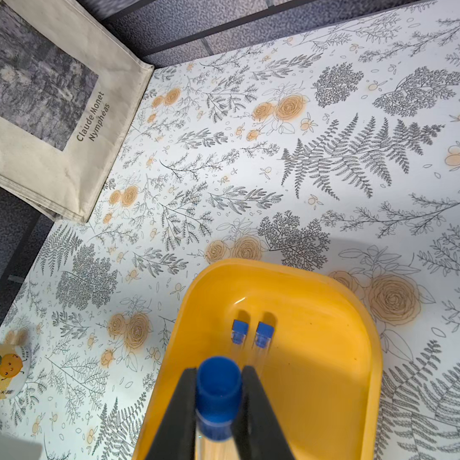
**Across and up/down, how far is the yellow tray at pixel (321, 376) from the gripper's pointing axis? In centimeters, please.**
8.9cm right; 12.7cm down.

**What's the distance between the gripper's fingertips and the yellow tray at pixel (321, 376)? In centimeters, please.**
About 18.2cm.

